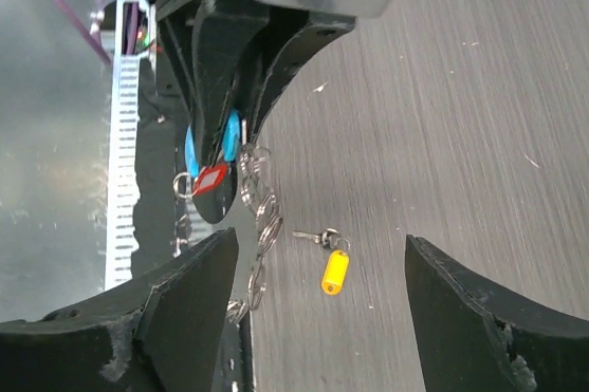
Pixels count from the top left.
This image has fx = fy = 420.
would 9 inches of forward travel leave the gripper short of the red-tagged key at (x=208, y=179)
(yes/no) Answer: no
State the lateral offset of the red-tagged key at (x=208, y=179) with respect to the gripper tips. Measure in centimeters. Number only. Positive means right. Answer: -7.4
